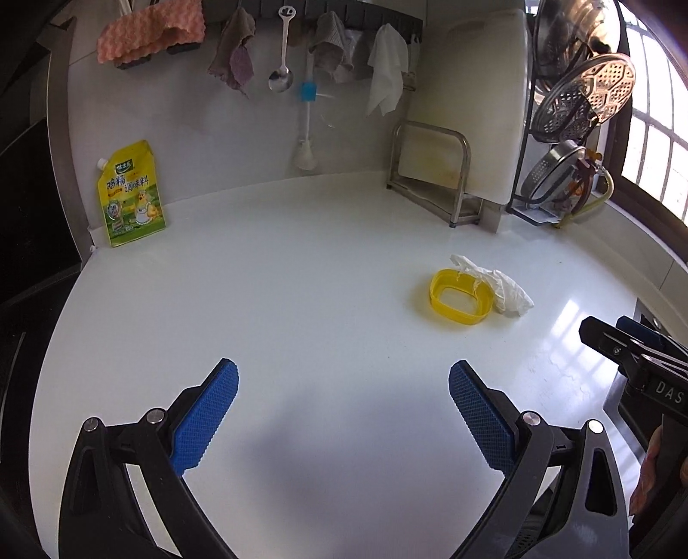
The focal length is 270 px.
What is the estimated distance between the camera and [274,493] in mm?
126

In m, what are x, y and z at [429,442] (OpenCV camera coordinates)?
(0.061, 0.111, 0.159)

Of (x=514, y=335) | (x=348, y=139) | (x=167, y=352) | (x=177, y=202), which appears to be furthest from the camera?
(x=348, y=139)

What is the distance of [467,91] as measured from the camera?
328mm

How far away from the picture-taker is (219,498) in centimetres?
11.6

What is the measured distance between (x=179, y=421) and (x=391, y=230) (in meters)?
0.391

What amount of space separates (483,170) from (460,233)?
0.395 feet

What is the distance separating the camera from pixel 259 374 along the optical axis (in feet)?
0.652

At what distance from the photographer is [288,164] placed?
1.543 ft

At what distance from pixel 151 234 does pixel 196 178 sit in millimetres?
135

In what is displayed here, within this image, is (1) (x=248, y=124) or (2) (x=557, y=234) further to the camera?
(2) (x=557, y=234)

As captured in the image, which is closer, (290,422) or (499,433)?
(499,433)

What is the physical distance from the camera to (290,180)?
0.488 metres

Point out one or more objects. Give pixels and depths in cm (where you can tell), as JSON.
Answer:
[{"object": "yellow seasoning pouch", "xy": [129, 196], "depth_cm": 33.5}, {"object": "yellow plastic ring", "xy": [459, 301]}, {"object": "crumpled white tissue", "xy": [501, 287], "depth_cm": 24.7}, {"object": "white countertop", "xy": [301, 301], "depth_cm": 27.0}, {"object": "metal stand", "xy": [452, 172], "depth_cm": 40.3}]

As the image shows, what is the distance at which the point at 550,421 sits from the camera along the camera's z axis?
0.158 meters

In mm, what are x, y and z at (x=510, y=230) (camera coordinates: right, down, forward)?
(339, -118, 455)

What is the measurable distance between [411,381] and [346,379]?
0.174 ft

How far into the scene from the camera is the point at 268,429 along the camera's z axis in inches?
6.41
